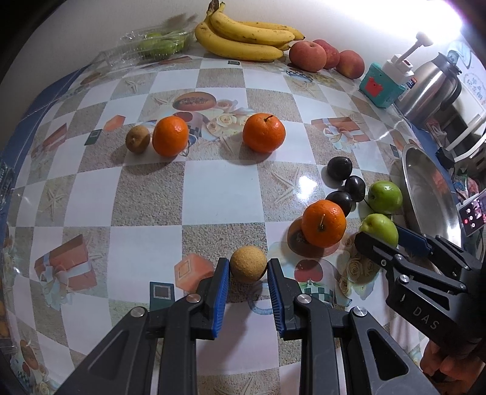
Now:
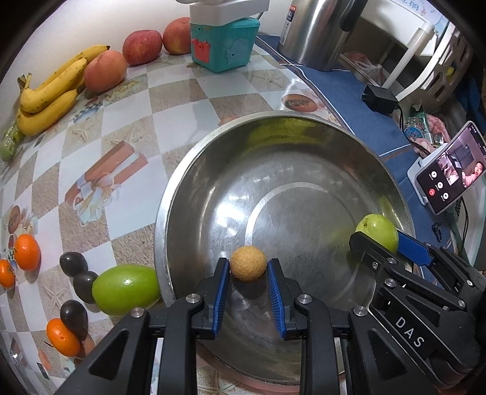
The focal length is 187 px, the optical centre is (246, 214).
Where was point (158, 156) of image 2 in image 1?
[374, 141]
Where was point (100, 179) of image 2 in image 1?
[343, 130]
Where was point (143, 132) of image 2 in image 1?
[360, 120]
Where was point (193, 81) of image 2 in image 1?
[368, 104]
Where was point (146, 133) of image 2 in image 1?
[362, 122]
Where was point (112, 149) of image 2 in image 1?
[344, 118]
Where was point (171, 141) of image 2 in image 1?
[376, 136]
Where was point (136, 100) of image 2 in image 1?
[342, 95]
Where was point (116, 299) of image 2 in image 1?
[394, 196]
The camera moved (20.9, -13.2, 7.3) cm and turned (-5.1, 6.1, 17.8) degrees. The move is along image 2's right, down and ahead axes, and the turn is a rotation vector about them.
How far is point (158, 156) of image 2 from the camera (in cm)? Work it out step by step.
Same point in image 1: (374, 141)
Lens distortion: too large to triangulate
Depth by eye ≈ 15.4 cm
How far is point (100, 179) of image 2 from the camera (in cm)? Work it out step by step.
Same point in image 1: (343, 130)
Lens distortion: too large to triangulate
Depth by eye ≈ 13.9 cm
